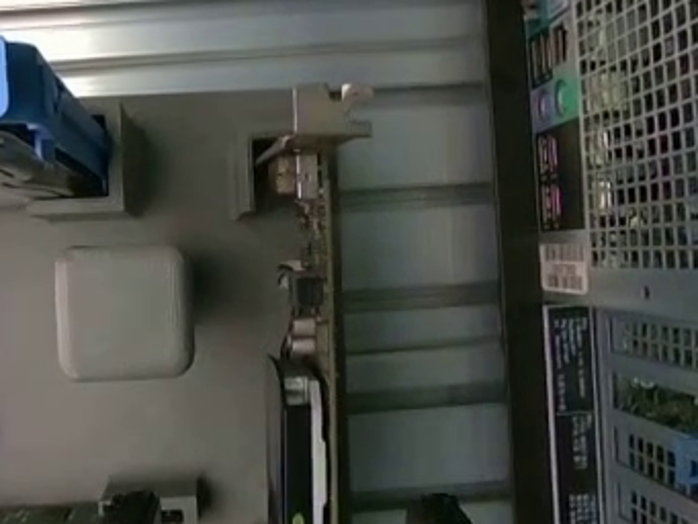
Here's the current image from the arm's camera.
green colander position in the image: Green colander not found
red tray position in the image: No red tray in view
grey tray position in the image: (203,426)
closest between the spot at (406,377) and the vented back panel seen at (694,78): The vented back panel seen at (694,78)
